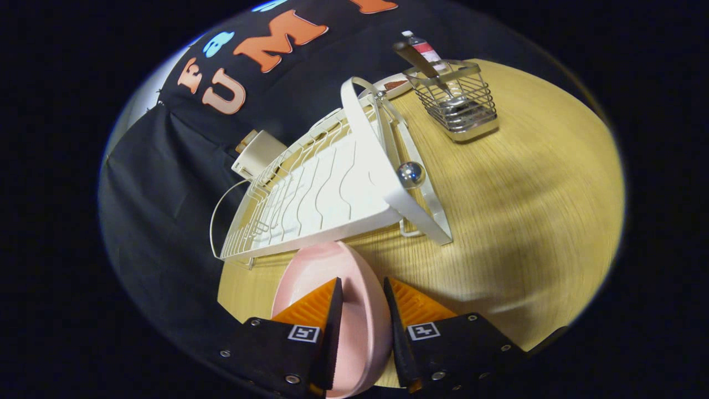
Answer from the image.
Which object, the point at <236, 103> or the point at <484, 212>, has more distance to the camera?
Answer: The point at <236, 103> is the more distant one.
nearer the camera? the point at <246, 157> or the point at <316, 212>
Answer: Should be the point at <316, 212>.
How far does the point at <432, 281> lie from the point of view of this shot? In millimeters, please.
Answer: Approximately 129 millimeters.
